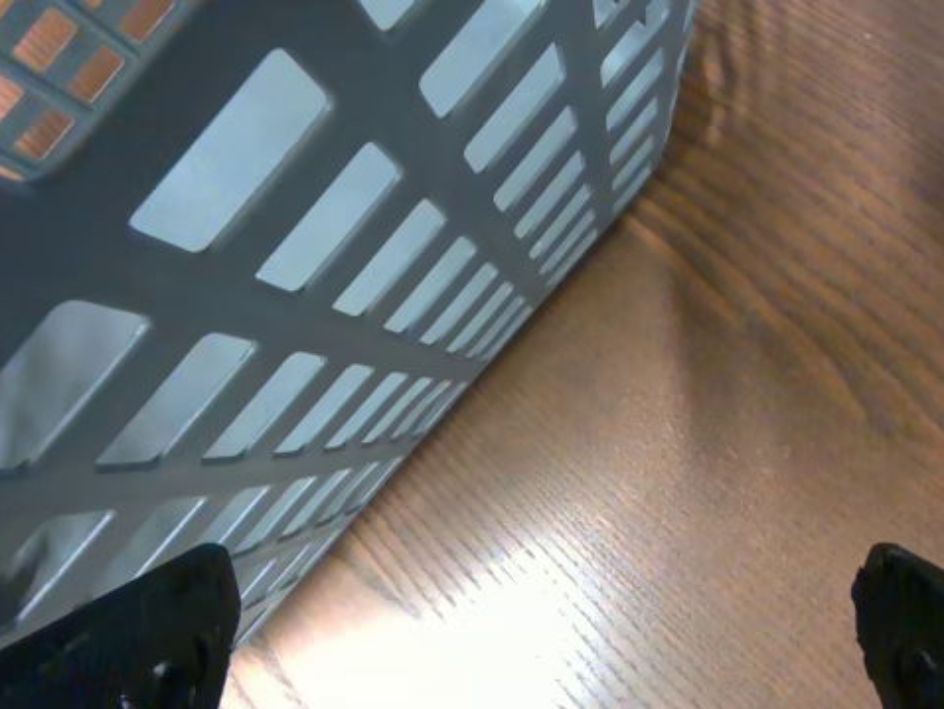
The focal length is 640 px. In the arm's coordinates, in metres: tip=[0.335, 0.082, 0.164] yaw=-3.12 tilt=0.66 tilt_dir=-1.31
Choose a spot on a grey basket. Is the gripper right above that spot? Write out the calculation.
Grey basket: pixel (247, 230)
Where the gripper would land: (611, 515)
Offset right in the image ≈ -0.032 m
Offset up in the image ≈ 0.047 m
Image right, in the arm's axes = (cos(yaw), sin(yaw)) = (cos(-3.12), sin(-3.12)) = (-1.000, -0.022)
Image up, in the arm's axes = (-sin(yaw), cos(yaw)) = (0.022, -1.000)
Move = offset right · image right + offset up · image up = -0.032 · (-1.000, -0.022) + 0.047 · (0.022, -1.000) = (0.033, -0.046) m
New position = tip + move = (0.335, 0.082) + (0.033, -0.046) = (0.368, 0.036) m
Length of the move = √(0.033² + (-0.046)²) = 0.057 m
Lined up (within 0.02 m)? 0.057 ≥ 0.02, so no
